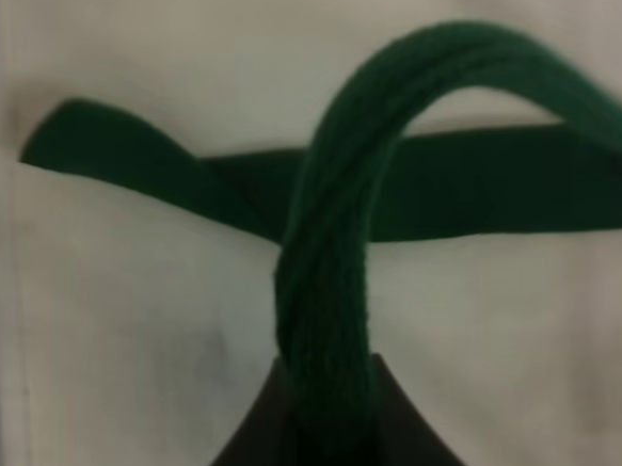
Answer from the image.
**Question:** Say the depth of the point at (x=603, y=449). Measure in inches. Return JSON.
**Answer:** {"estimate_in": 13.3}

**Question:** Find the distance between the point at (x=70, y=326) and the camera. Measure in inches. Return JSON.
**Answer:** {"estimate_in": 12.2}

**Question:** How far back from the lens is the point at (x=220, y=98) in inches? Return JSON.
**Answer:** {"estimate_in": 12.3}

**Question:** From where this photo was taken, how far away is the point at (x=0, y=182) in inches? Return JSON.
**Answer:** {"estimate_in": 12.0}

**Question:** Report the point-to-point distance between the point at (x=603, y=449) and the point at (x=70, y=326). Measure in inches. Return JSON.
**Answer:** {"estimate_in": 10.8}

**Question:** Guess how far the point at (x=21, y=404) is from the lens. Measure in inches. Return JSON.
**Answer:** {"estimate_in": 12.3}

